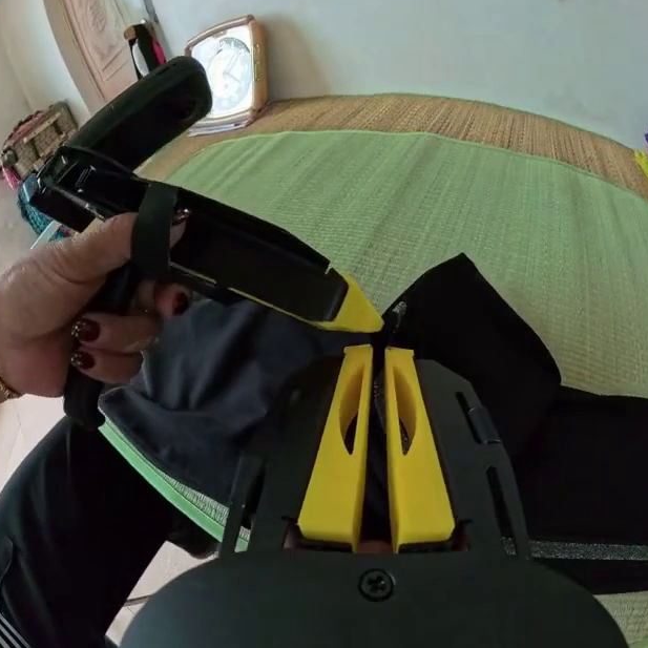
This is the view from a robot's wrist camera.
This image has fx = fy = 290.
[request] Find the real distance, not the image one, between point (497, 208) and point (400, 131). I need it in centimetres.
[reply] 30.6 cm
[request] From the camera, how far is point (589, 493)? I need it in centimetres.
[reply] 14.1 cm
[request] Can you measure point (204, 127) to point (483, 109)? I need it in centimetres.
[reply] 83.9 cm
[request] How far is point (400, 131) from me, looking through this camera? I need it in centimetres.
[reply] 52.3 cm
